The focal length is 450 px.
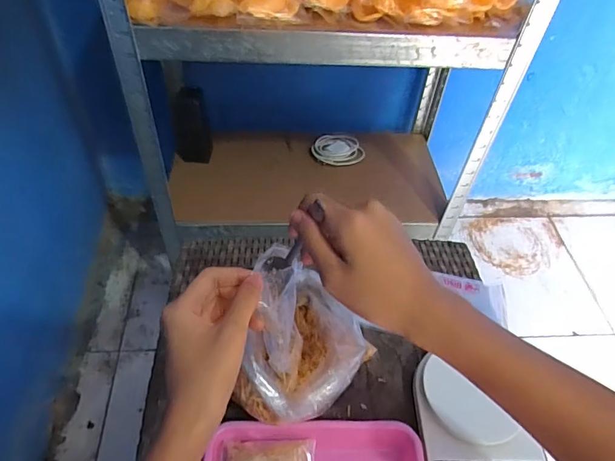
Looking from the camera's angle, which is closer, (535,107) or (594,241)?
(535,107)

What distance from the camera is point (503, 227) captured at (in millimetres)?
1305

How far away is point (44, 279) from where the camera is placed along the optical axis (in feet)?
2.671

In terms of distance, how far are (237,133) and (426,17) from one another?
54.8cm

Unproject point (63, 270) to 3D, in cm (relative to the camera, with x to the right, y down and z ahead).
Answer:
(-48.3, 8.0, 88.6)

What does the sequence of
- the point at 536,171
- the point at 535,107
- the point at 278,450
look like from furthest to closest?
the point at 536,171
the point at 535,107
the point at 278,450

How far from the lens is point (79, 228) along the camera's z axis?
38.21 inches

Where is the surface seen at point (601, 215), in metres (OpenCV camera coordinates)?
(0.909, -0.048, 1.377)

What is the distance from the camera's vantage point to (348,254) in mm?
298

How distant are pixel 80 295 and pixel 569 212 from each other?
4.599 feet

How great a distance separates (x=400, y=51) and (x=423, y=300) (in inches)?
18.07

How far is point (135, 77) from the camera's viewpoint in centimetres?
63.8

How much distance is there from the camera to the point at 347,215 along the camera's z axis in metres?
0.301

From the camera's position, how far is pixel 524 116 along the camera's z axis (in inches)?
45.79

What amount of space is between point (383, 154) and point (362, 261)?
0.771 metres

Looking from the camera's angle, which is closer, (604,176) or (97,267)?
(97,267)

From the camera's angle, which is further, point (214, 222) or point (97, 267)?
point (97, 267)

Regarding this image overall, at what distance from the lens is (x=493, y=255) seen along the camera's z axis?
4.053 feet

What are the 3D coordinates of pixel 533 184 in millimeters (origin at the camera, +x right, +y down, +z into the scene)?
(677, -137, 1338)

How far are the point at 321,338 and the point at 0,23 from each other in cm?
68.7

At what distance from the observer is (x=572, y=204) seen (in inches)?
55.75

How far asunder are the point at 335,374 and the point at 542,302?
2.987 feet

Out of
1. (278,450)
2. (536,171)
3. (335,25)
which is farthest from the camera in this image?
(536,171)
